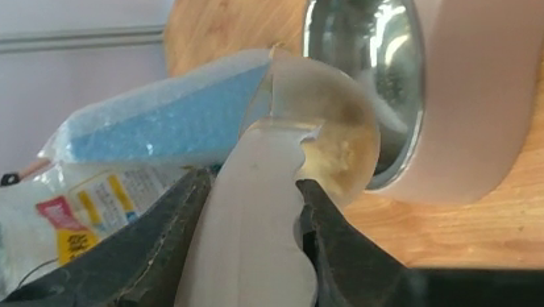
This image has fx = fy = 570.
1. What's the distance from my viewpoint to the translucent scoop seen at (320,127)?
The z-distance from the camera to the translucent scoop seen at (320,127) is 0.177 m.
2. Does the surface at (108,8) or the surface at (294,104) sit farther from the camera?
From the camera's viewpoint, the farther of the surface at (108,8) and the surface at (294,104) is the surface at (108,8).
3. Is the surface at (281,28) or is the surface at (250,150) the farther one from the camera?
For the surface at (281,28) versus the surface at (250,150), the deeper object is the surface at (281,28).
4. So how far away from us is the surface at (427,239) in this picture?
By my estimate, the surface at (427,239) is 0.356 m from the camera.
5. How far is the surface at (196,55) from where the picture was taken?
Measured from the camera, the surface at (196,55) is 0.881 m away.
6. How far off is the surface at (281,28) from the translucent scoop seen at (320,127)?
The vector from the translucent scoop seen at (320,127) to the surface at (281,28) has a length of 0.376 m.
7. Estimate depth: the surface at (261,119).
The surface at (261,119) sits 0.174 m from the camera.
